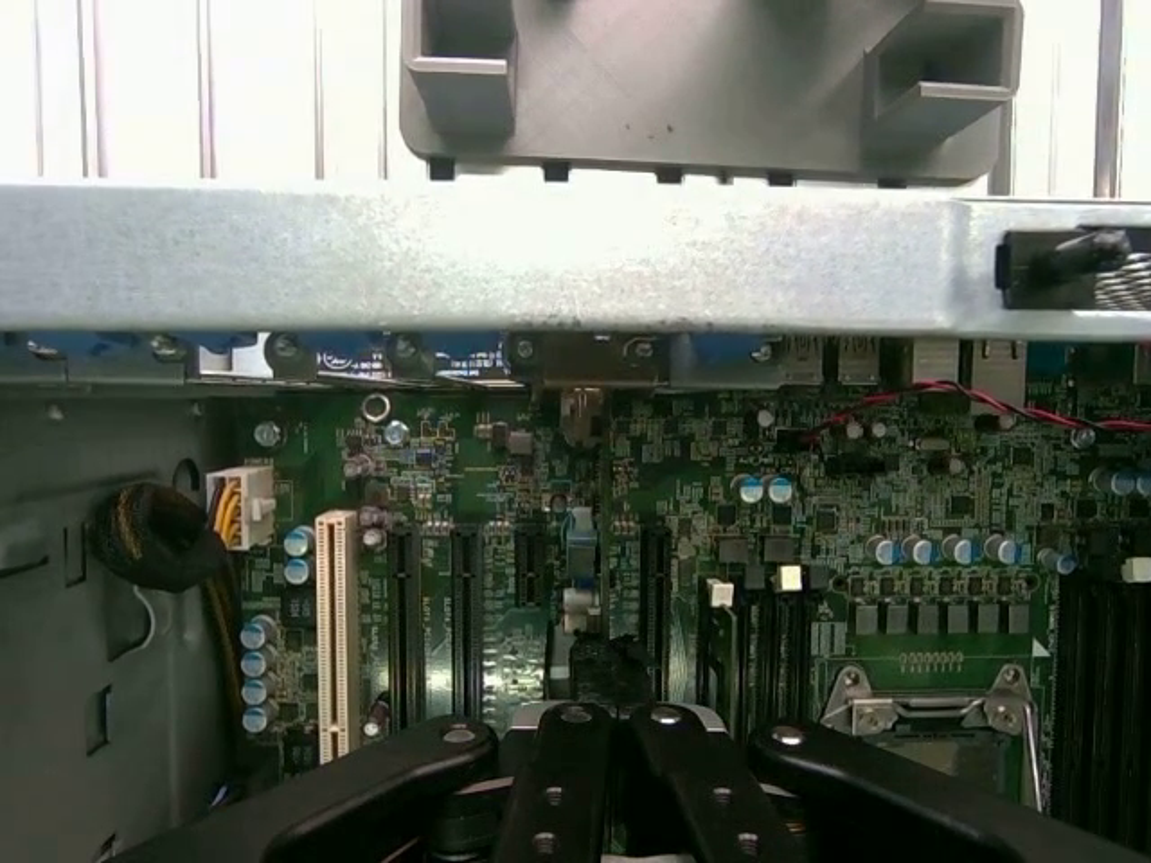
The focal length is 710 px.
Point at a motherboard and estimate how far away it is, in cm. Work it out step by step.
Position in the image: (810, 552)
Opposite edges: (242, 566), (1058, 601)
Size in the image = √((1058 - 242)² + (601 - 566)²) = 817 px
True size ≈ 27.3 cm
Depth = focal length · true size / size in the image = 710 · 27.3 / 817 = 23.7 cm
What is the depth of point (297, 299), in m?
0.079
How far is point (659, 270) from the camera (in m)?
0.080
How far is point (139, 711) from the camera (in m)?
0.188
